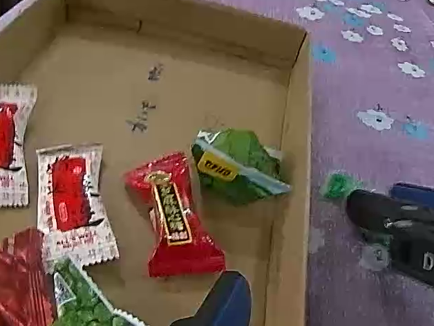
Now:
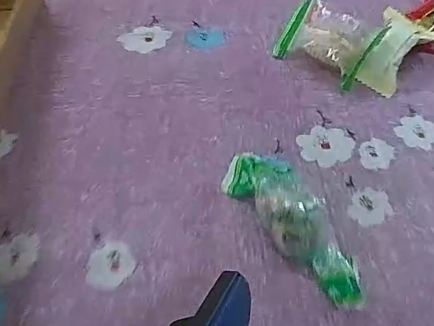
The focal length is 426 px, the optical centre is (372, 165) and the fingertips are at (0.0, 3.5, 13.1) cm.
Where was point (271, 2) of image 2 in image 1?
out of view
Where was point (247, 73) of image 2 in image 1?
out of view
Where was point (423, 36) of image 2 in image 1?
out of view
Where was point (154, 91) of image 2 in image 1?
[389, 159]
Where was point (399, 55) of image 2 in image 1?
out of view
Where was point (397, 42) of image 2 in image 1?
out of view
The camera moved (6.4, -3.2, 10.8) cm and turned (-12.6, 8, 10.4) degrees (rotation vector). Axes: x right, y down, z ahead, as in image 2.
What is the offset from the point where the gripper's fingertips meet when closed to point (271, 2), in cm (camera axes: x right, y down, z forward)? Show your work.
Match in image 1: out of view, so can't triangulate
Depth ~ 23.9 cm
Right of the camera ~ -6.1 cm
Down from the camera ~ -9.8 cm
Offset = (right, down, depth) - fingertips = (-6.1, -9.8, 23.9) - (0.0, 3.5, 13.1) = (-6.1, -13.3, 10.8) cm
Between the fingers? no
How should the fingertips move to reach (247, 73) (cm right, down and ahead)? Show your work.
Match in image 1: out of view, so can't triangulate
Depth ~ 20.0 cm
Right of the camera ~ -6.1 cm
Down from the camera ~ -4.5 cm
Offset = (right, down, depth) - fingertips = (-6.1, -4.5, 20.0) - (0.0, 3.5, 13.1) = (-6.1, -8.0, 6.9) cm
Between the fingers? no
